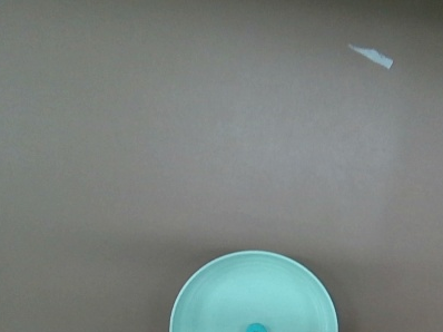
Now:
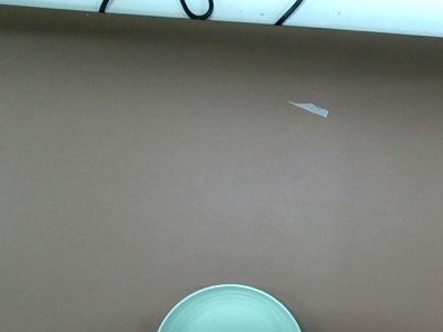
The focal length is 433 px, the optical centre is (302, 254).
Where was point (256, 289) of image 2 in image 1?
[289, 258]
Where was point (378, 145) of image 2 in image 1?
out of view
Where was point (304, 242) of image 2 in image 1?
[347, 211]
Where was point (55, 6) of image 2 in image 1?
out of view
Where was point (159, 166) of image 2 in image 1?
[191, 108]
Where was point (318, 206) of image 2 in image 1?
[368, 172]
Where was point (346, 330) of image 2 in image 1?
[382, 311]
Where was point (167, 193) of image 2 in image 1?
[198, 140]
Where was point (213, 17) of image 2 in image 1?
out of view
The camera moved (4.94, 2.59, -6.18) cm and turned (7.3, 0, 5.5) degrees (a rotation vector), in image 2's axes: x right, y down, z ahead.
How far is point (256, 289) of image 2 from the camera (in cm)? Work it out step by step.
In image 1: (289, 258)
Lens distortion: small
Without the rotation = (289, 258) rotated by (-7.3, 0, -5.5) degrees = (292, 315)
Parallax in x = 292 - 256 = 36 px
Pixels from centre = 292 - 302 = -10 px
Depth = (focal length × move right - pixels from centre × move ahead) / parallax = (433 × 4.94 - (-10) × (-6.18)) / 36 = (2139.02 - 61.8) / 36 = 2077.22 / 36 = 57.7 cm
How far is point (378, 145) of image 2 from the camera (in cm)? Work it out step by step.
In image 1: out of view, so can't triangulate
Depth by eye ≈ 58.6 cm
